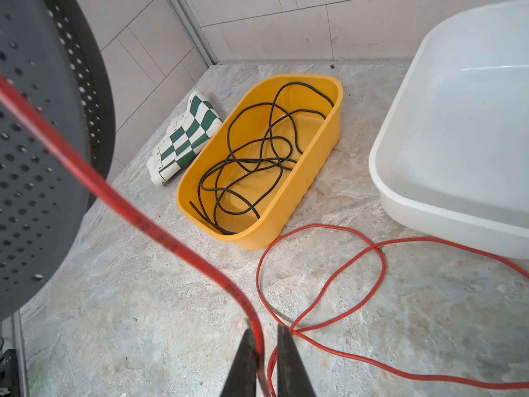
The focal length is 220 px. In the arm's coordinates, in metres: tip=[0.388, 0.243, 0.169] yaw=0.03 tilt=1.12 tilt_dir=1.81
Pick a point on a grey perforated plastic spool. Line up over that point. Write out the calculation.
Grey perforated plastic spool: pixel (23, 200)
Going straight down, the gripper lands at: (327, 361)
Error right in the picture: about -0.066 m
Error up in the picture: about 0.040 m
Picture right, in the arm's axes = (cos(yaw), sin(yaw)) = (cos(0.03), sin(0.03)) = (1.000, 0.030)
Picture up, in the arm's axes = (-sin(yaw), cos(yaw)) = (-0.030, 1.000)
Move = error right * picture right + error up * picture up = -0.066 * (1.000, 0.030) + 0.040 * (-0.030, 1.000) = (-0.067, 0.038) m
Goal = tip + move = (0.388, 0.243) + (-0.067, 0.038) = (0.321, 0.281) m
Distance to move = sqrt((-0.067)^2 + 0.038^2) = 0.077 m
Lined up already (within 0.02 m)? 0.077 >= 0.02, so no
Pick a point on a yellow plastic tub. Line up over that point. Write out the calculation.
Yellow plastic tub: pixel (257, 232)
Going straight down, the gripper lands at: (327, 361)
Error right in the picture: about -0.047 m
Error up in the picture: about 0.107 m
Picture right, in the arm's axes = (cos(yaw), sin(yaw)) = (cos(0.03), sin(0.03)) = (1.000, 0.030)
Picture up, in the arm's axes = (-sin(yaw), cos(yaw)) = (-0.030, 1.000)
Move = error right * picture right + error up * picture up = -0.047 * (1.000, 0.030) + 0.107 * (-0.030, 1.000) = (-0.050, 0.106) m
Goal = tip + move = (0.388, 0.243) + (-0.050, 0.106) = (0.338, 0.349) m
Distance to move = sqrt((-0.050)^2 + 0.106^2) = 0.117 m
Lined up already (within 0.02 m)? 0.117 >= 0.02, so no
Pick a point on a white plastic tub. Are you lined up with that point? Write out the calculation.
White plastic tub: pixel (481, 161)
Going straight down, the gripper lands at: (327, 361)
Error right in the picture: about 0.186 m
Error up in the picture: about 0.158 m
Picture right, in the arm's axes = (cos(yaw), sin(yaw)) = (cos(0.03), sin(0.03)) = (1.000, 0.030)
Picture up, in the arm's axes = (-sin(yaw), cos(yaw)) = (-0.030, 1.000)
Move = error right * picture right + error up * picture up = 0.186 * (1.000, 0.030) + 0.158 * (-0.030, 1.000) = (0.181, 0.164) m
Goal = tip + move = (0.388, 0.243) + (0.181, 0.164) = (0.569, 0.407) m
Distance to move = sqrt(0.181^2 + 0.164^2) = 0.244 m
Lined up (within 0.02 m)? 0.244 >= 0.02, so no
